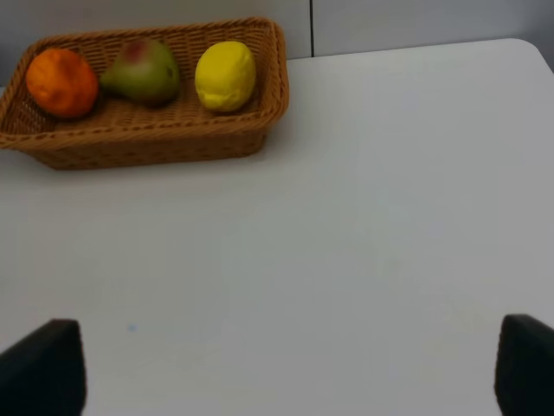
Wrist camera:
### From this photo, how wide is the yellow lemon at <226, 76>? In centimetres, please. No need to be exact. Digits only.
7

### I want to know how far the yellow lemon at <226, 76> is from the red-green pear at <141, 73>. In centimetres, please. No need to be exact. Digits only.
9

